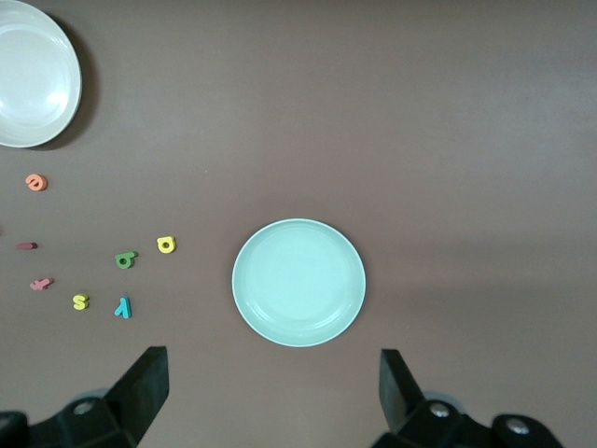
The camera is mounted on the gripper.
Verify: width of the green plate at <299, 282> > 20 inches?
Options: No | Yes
No
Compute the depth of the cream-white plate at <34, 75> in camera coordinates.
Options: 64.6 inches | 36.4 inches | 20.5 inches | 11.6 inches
20.5 inches
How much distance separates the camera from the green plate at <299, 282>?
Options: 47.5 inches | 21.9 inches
21.9 inches
